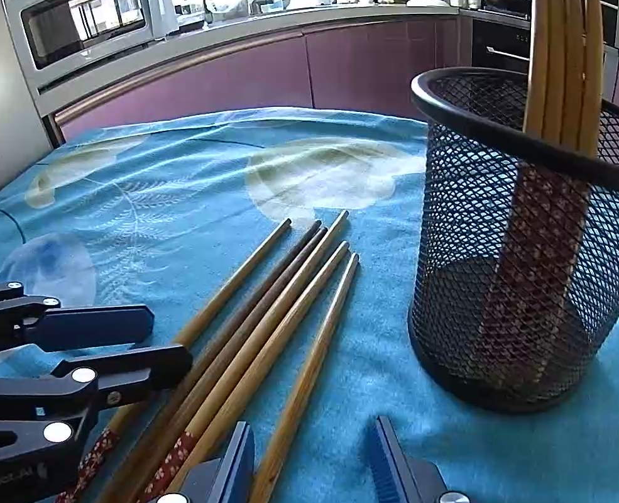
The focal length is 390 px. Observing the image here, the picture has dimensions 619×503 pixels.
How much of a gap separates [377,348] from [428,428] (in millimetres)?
40

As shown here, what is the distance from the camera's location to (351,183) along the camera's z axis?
254 millimetres

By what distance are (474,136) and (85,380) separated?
0.12m

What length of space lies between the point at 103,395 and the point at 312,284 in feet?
0.33

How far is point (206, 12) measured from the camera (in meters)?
1.27

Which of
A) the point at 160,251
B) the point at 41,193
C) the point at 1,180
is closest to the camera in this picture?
the point at 160,251

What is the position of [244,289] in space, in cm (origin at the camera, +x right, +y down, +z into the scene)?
(-3.1, 1.8, 18.4)

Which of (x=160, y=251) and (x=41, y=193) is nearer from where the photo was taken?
(x=160, y=251)

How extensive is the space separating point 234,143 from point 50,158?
1.041 ft

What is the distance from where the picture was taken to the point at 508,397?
0.11m

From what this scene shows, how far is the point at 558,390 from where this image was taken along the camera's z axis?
11.2 cm

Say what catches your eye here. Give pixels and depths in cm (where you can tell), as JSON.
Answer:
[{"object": "black mesh cup", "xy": [545, 279]}, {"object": "loose chopsticks", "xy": [243, 354], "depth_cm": 14.7}]

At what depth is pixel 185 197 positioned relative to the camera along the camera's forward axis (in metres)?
0.27

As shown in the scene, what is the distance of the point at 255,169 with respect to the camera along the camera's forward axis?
11.17 inches

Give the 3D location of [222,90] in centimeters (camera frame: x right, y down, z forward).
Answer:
(-20.2, -39.8, 86.2)

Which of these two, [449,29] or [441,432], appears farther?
[449,29]

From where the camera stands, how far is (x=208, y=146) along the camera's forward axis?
1.090ft

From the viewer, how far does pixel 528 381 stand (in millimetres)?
109
